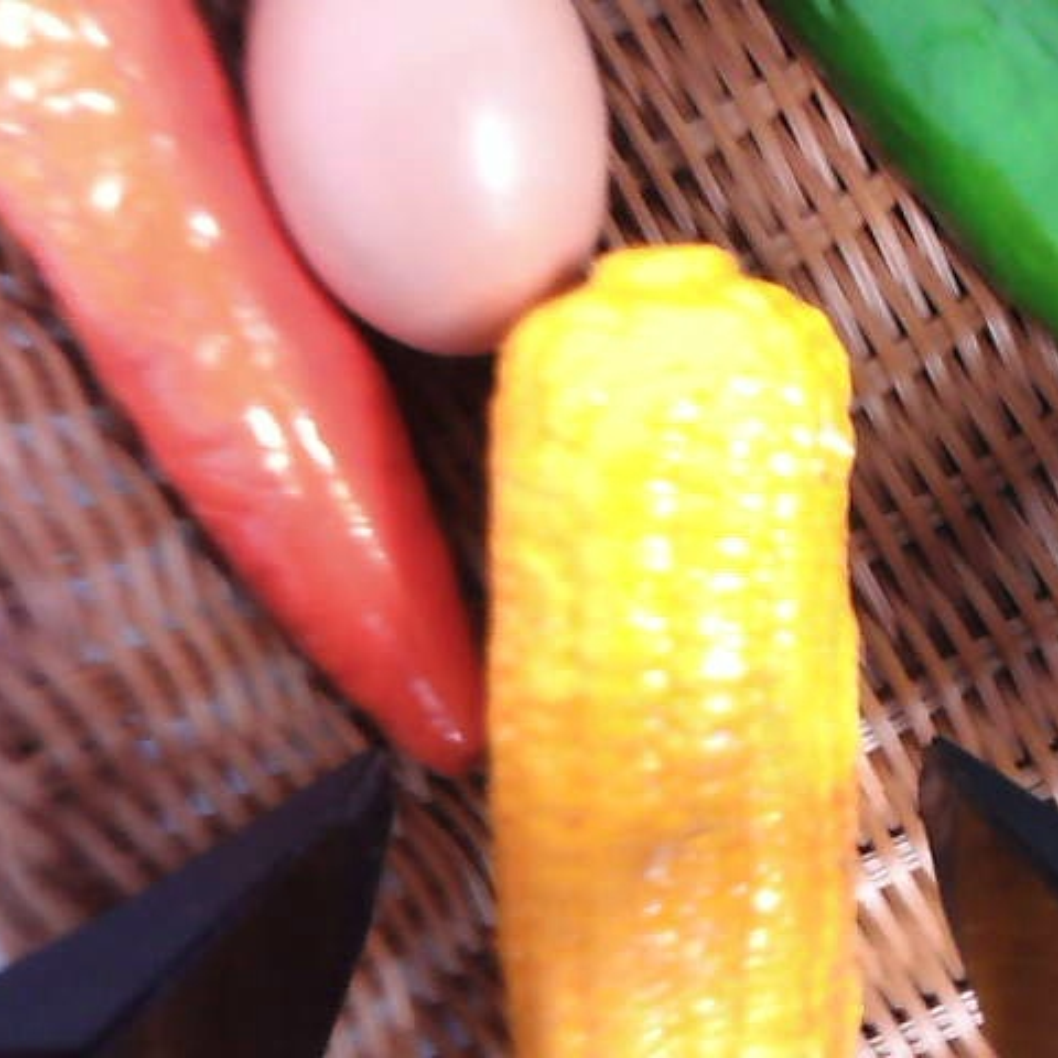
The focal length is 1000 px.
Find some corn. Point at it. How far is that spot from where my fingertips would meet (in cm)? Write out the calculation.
Where the fingertips would meet: pixel (668, 770), depth ≈ 12.3 cm
Corn: pixel (675, 682), depth ≈ 10.7 cm
Forward = object depth - fingertip depth = 10.7 - 12.3 = -1.6 cm
Right of the fingertips ≈ 0.1 cm
Down from the fingertips ≈ -1.3 cm
Straight-line distance = √(forward² + right² + down²) = √((-1.6)² + 0.1² + (-1.3)²) = 2.1 cm
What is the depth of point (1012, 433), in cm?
15.0
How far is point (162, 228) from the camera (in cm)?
12.0
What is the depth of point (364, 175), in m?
0.120
